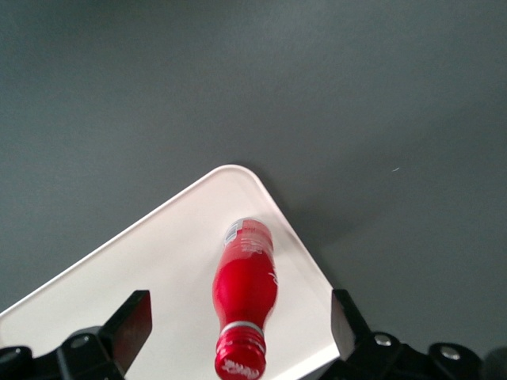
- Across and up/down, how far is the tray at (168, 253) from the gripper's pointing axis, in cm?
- 9.1 cm to the left, then 4.2 cm down
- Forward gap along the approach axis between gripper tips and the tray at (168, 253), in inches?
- 7.2 in
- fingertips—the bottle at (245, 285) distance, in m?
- 0.059 m
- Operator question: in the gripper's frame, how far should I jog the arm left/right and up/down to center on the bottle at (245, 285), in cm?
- 0.2 cm to the right, then 2.0 cm down
